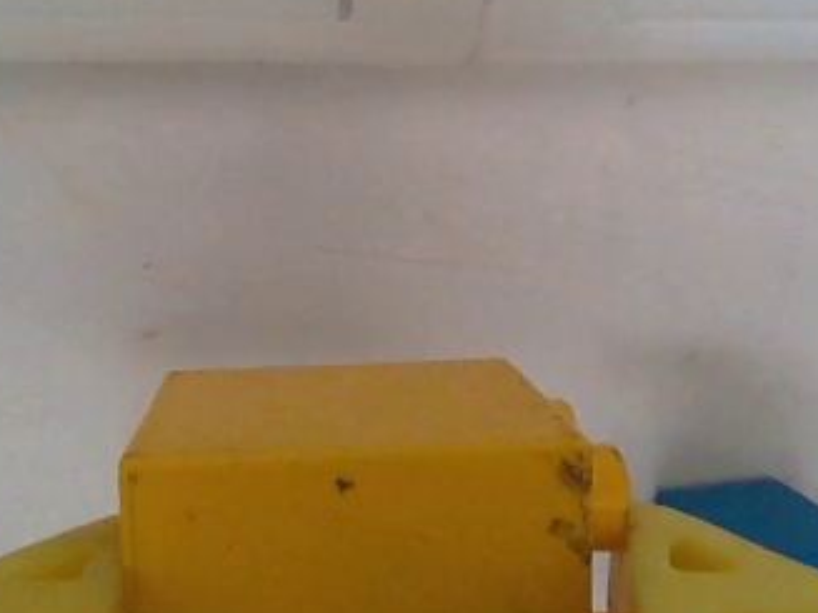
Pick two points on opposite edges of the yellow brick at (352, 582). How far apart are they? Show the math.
Actual span ≈ 3.6 cm
Endpoints: (123, 582), (591, 582)
Apparent span = 591 - 123 = 468 px
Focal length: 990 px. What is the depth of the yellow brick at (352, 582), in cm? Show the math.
Depth = focal length * actual span / apparent span = 990 * 3.6 / 468 = 7.6 cm
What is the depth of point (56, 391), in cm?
14.5
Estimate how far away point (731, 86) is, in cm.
15.1
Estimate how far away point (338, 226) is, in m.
0.15
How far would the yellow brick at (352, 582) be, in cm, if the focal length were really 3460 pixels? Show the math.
Depth = focal length * actual span / apparent span = 3460 * 3.6 / 468 = 26.6 cm
